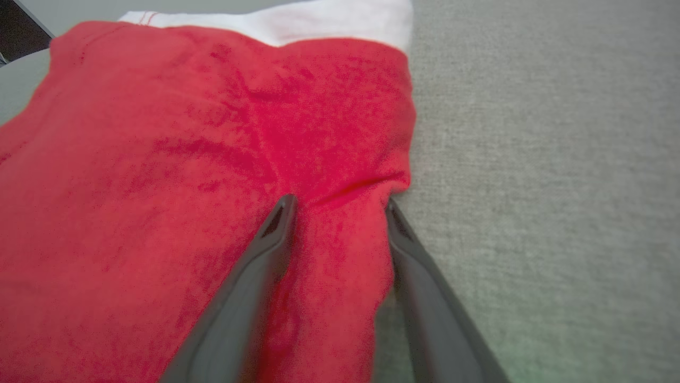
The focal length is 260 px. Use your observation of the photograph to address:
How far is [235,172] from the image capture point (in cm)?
10.1

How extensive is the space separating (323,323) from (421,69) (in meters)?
0.126

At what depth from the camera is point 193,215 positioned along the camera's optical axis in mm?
92

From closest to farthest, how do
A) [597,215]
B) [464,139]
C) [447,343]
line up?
[447,343]
[597,215]
[464,139]

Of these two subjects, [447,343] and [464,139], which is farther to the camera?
[464,139]

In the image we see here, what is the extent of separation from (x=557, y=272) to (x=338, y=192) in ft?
0.241

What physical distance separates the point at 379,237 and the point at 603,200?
77 millimetres

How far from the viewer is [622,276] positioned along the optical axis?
0.071 metres

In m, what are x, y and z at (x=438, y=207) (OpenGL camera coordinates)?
(0.035, -0.006, -0.092)

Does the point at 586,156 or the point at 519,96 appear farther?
the point at 519,96

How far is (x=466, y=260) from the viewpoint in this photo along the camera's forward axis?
81mm

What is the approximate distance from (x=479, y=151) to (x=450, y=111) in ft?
0.082

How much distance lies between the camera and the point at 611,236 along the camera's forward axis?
7.7 cm

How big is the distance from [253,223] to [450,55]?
0.131m

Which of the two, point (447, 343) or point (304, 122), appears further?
point (304, 122)

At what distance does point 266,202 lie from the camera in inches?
3.93

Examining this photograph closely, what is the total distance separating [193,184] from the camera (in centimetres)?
9.7

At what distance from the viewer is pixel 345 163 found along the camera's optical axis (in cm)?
9.9

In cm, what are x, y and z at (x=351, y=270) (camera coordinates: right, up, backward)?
(0.4, -2.6, -8.3)

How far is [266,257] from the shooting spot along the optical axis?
0.249ft

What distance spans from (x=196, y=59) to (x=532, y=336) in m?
0.157

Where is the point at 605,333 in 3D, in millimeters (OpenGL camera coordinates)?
(73, -39, -66)

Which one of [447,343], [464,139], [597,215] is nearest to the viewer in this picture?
[447,343]
